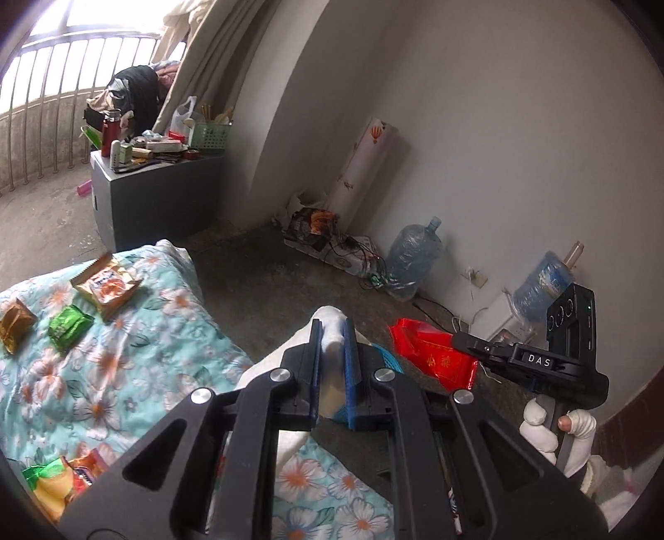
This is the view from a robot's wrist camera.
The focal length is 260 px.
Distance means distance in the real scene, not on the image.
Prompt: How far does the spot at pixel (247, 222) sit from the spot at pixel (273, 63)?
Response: approximately 86.1 centimetres

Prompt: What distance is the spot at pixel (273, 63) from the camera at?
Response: approximately 87.4 centimetres

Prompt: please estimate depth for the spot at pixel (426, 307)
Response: approximately 151.4 centimetres

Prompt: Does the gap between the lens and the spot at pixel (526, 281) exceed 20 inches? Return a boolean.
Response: true

